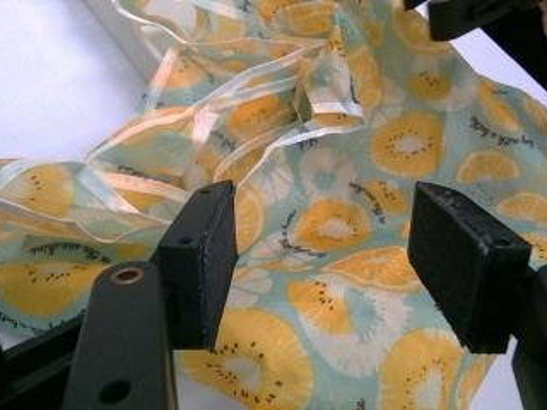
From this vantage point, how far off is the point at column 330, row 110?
215 mm
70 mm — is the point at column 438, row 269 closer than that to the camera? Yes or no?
no
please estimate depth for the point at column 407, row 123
224 mm
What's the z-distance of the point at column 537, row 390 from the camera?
63 mm
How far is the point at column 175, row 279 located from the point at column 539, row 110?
342 mm
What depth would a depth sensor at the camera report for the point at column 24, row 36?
256 mm
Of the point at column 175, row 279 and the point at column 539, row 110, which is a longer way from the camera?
the point at column 539, row 110
